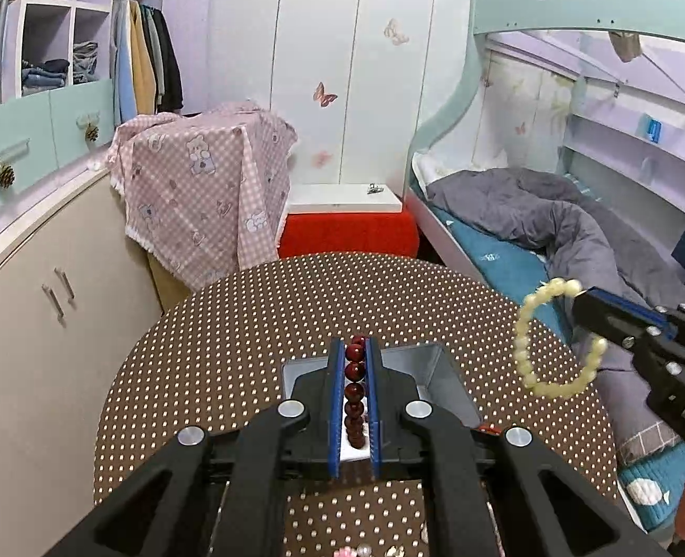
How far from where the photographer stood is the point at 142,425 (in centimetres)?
24.6

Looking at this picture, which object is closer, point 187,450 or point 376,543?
point 187,450

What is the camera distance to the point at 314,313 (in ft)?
1.313

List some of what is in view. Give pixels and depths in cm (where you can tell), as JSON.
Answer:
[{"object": "grey rectangular box", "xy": [436, 377], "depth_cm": 28.2}, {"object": "grey quilt", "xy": [552, 225], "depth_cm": 101.6}, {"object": "low cabinet", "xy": [12, 362]}, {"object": "red stool", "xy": [347, 234], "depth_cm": 151.4}, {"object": "brown polka-dot tabletop", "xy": [227, 340], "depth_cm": 35.2}, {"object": "dark red bead bracelet", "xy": [354, 392]}]

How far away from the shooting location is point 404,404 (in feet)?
0.274

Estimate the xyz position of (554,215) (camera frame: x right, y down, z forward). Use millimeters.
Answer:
(779, -228, 993)

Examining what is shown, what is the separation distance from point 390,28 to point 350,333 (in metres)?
1.597

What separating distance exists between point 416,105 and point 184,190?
1.253 metres

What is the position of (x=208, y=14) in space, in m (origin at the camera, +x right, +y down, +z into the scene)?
(-0.658, -1.245, 1.065)

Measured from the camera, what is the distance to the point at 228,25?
44.71 inches

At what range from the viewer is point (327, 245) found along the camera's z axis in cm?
153.1

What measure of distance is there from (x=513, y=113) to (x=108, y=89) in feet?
6.668

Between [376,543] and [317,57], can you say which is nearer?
[376,543]

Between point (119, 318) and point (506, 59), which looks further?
point (506, 59)

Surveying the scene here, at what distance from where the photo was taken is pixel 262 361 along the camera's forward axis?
1.092 feet

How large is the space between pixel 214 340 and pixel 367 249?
127.5 centimetres

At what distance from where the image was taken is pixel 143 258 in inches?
41.01

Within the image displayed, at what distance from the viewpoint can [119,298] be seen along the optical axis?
860mm
